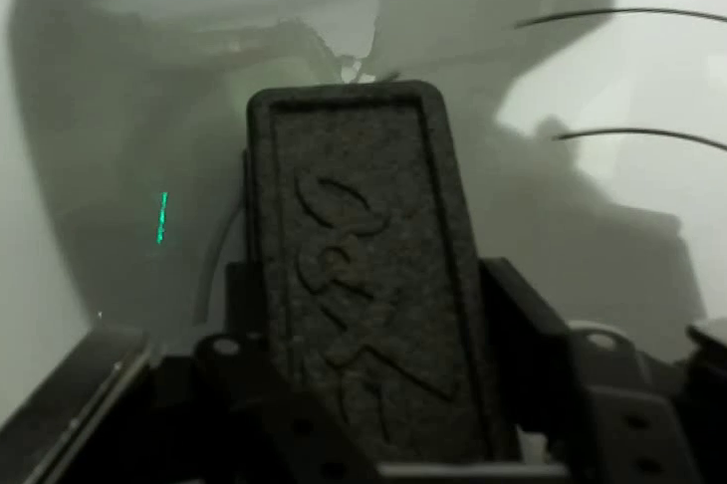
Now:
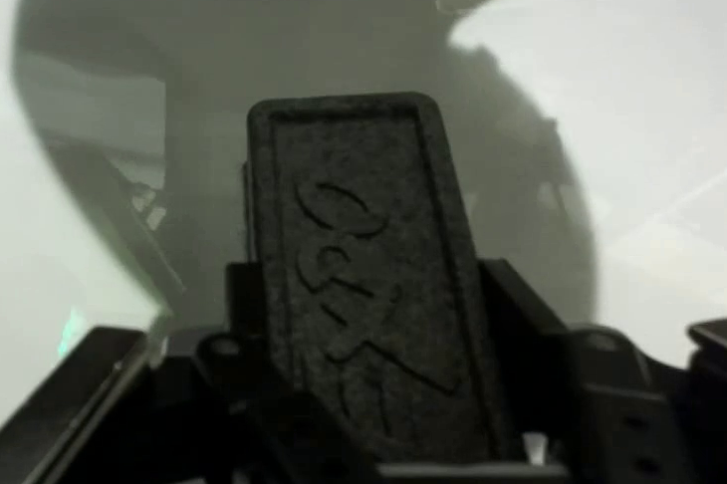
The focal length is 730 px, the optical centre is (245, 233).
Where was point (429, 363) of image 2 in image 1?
moved
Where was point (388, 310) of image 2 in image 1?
moved
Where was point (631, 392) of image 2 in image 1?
on the gripper
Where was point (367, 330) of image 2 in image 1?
moved
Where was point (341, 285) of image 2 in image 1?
moved
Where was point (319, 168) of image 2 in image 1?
moved
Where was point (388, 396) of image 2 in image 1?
moved
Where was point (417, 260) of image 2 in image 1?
moved
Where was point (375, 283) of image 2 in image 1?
moved
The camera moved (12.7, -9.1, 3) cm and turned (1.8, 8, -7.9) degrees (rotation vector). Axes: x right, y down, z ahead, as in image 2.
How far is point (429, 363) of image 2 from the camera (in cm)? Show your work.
Match in image 1: it moved, so can't triangulate
Depth by eye ~ 14.5 cm
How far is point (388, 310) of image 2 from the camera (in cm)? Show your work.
Match in image 1: it moved, so can't triangulate
Depth by eye ~ 15.1 cm
